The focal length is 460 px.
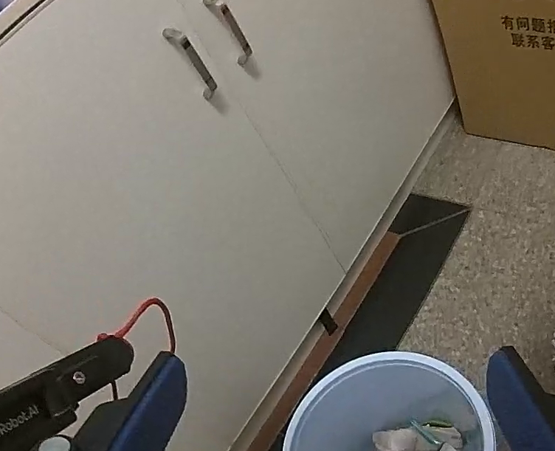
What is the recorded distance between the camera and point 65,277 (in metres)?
0.464

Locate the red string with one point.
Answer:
(153, 301)

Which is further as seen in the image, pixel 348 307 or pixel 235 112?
pixel 348 307

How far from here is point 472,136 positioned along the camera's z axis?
102.5 centimetres

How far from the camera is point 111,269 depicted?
505mm

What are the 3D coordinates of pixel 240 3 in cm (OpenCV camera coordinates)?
(-5.4, -28.4, 53.6)

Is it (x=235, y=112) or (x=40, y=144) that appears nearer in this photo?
(x=40, y=144)

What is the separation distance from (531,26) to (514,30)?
0.040 m

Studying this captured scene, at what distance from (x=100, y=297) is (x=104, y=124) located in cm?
19.6

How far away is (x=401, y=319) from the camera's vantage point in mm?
826

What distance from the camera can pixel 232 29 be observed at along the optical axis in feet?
1.724

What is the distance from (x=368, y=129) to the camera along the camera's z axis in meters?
0.799

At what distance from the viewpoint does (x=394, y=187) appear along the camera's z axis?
917mm

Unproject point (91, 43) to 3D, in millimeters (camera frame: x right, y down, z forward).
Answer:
(-198, -187, 420)

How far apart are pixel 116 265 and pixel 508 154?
86.3cm

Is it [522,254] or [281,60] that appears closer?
[281,60]

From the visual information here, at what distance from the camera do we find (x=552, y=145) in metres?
0.885

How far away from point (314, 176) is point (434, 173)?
42.2 centimetres
